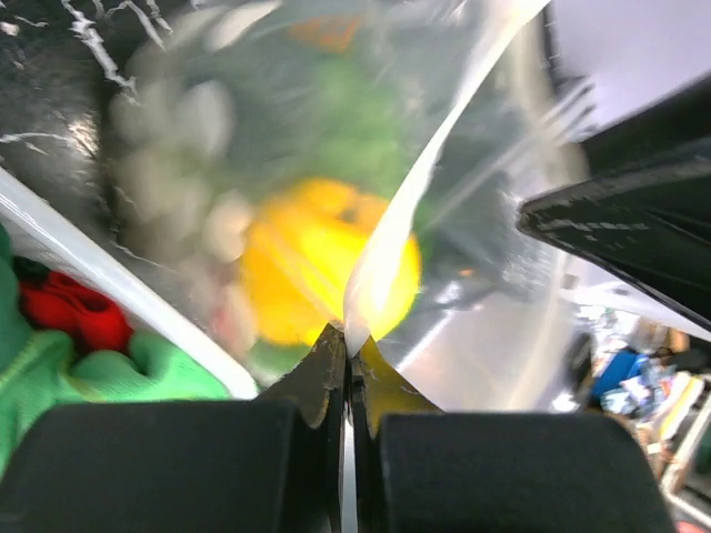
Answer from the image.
Of the point at <632, 383> and the point at <256, 500>, the one in front from the camera's view is the point at <256, 500>.
Of the point at <176, 192> and the point at <588, 375>, the one in front from the camera's view is the point at <176, 192>.
Of the point at <653, 384> and the point at <542, 365>, the one in front from the camera's view is the point at <542, 365>.
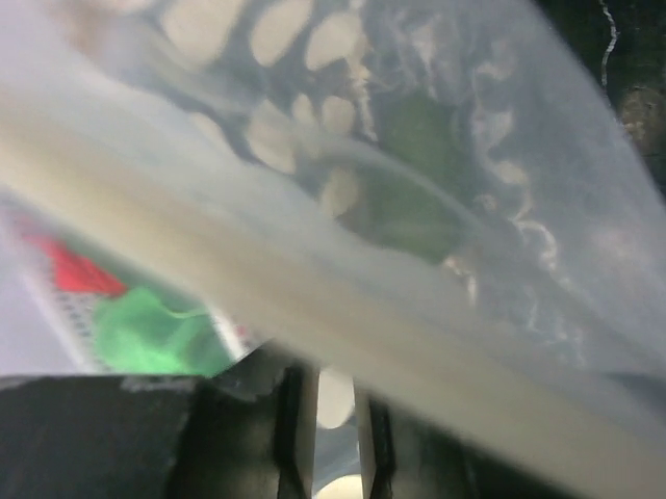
Of the point at <194, 76> and the point at <585, 168>, the one in front from the camera's view is the point at <585, 168>.
Of the point at <304, 90> and the point at <564, 98>, the one in front from the camera's view is the point at <564, 98>.
